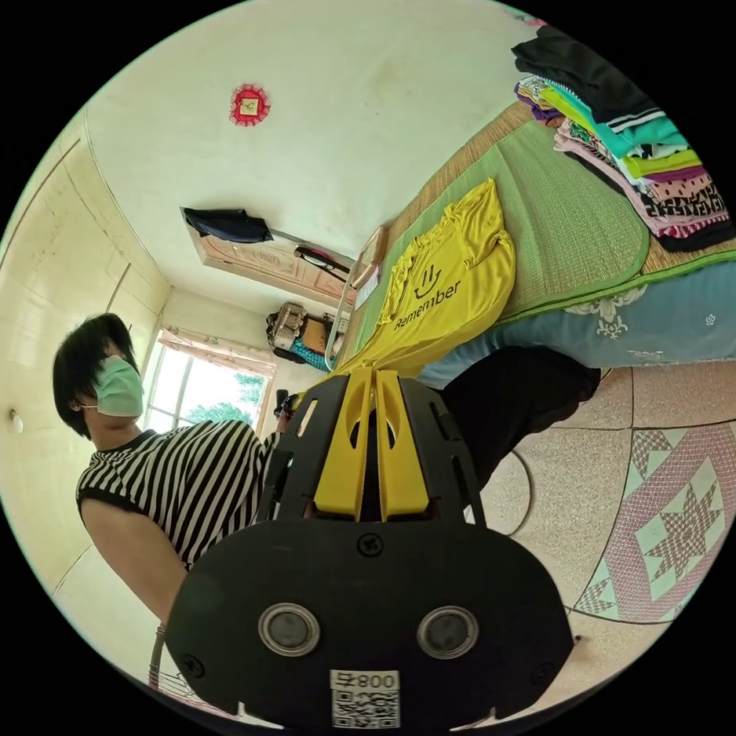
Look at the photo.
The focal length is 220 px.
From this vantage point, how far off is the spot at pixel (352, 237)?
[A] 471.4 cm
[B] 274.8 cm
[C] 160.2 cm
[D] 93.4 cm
C
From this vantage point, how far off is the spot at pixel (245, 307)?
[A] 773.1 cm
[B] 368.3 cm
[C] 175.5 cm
B
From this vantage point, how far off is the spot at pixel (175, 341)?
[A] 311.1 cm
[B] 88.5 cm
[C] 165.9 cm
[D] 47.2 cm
A
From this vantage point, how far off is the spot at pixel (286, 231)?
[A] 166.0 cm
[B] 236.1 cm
A
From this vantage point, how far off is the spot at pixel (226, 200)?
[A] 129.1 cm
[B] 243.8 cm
A
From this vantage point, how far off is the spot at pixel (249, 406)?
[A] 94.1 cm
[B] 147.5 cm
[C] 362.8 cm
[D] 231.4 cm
C
